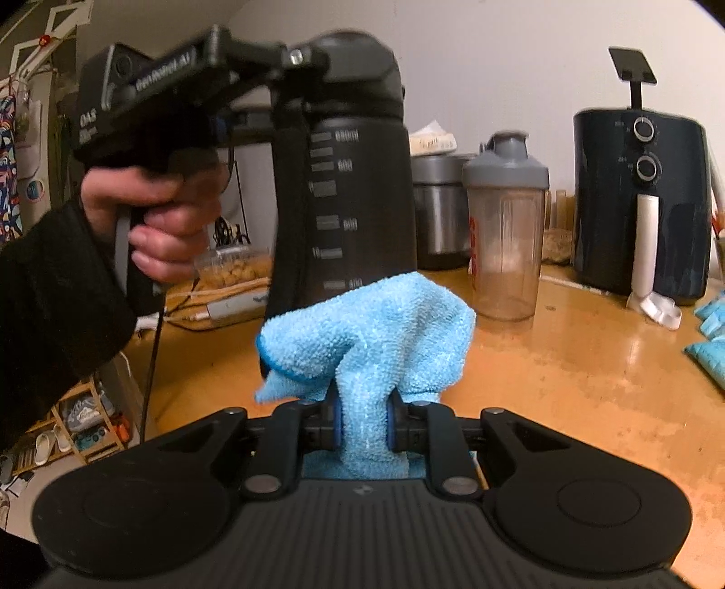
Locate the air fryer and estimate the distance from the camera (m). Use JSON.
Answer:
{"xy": [639, 204], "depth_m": 0.307}

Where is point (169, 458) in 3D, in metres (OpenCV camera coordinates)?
(-0.040, 0.032, 0.058)

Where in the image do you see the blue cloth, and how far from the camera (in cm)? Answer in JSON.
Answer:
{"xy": [367, 335], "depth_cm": 10.3}

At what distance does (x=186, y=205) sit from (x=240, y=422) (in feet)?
0.470

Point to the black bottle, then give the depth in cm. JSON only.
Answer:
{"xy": [344, 181], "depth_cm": 14.0}

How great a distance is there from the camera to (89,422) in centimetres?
101.4

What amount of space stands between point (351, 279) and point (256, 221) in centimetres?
197.6

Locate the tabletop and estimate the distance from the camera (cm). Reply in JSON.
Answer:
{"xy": [566, 371], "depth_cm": 25.7}

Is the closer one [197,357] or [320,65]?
[320,65]

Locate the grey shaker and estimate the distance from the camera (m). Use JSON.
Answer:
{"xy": [505, 226], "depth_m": 0.307}

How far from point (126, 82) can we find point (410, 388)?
179 mm

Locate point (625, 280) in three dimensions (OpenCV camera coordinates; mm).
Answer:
(394, -38, 388)

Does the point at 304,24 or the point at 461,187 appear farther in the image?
the point at 304,24

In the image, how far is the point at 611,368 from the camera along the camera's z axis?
0.803 ft

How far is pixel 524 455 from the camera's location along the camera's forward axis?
62 millimetres

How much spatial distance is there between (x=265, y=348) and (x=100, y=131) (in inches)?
6.20

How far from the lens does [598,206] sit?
399 mm

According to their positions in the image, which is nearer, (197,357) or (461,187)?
(197,357)

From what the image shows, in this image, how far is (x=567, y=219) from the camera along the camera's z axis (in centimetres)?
73.4

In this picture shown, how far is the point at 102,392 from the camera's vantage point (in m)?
1.050

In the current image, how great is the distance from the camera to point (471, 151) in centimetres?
94.0

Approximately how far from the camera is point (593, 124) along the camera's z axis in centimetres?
36.4
